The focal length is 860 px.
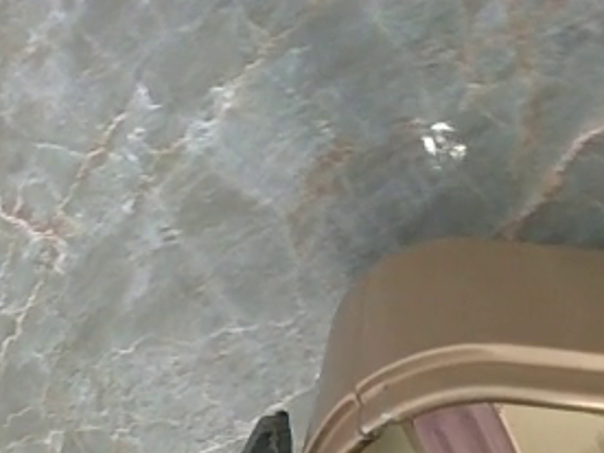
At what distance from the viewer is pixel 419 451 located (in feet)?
0.517

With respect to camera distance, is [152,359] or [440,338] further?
[152,359]

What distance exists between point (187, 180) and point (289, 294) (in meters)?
0.034

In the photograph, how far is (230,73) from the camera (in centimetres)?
18.2

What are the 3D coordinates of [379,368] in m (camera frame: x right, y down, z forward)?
(0.008, 0.015, 0.090)

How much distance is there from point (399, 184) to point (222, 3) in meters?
0.051

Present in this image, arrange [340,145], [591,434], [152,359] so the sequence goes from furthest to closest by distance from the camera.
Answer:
[152,359] > [340,145] > [591,434]

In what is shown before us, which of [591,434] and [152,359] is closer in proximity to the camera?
[591,434]

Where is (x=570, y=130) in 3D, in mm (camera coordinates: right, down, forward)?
(51, -18, 164)

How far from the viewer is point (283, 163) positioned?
0.183m

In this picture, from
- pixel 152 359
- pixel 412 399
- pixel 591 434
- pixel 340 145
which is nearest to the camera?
pixel 412 399

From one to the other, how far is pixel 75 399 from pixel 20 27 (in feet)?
0.293

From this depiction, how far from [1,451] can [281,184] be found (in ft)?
0.365

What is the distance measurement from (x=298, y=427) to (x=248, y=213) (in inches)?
2.01

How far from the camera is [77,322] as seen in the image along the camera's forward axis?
0.685 ft

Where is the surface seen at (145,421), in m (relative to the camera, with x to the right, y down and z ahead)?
(-0.039, 0.048, 0.209)

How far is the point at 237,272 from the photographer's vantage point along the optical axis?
19.2 centimetres

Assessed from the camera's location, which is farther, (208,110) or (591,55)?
(208,110)

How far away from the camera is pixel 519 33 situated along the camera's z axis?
6.44 inches

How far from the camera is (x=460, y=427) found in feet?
0.492

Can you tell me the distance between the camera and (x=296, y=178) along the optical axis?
0.183m

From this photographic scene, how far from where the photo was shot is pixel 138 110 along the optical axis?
191 millimetres

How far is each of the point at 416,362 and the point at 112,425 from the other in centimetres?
14.3
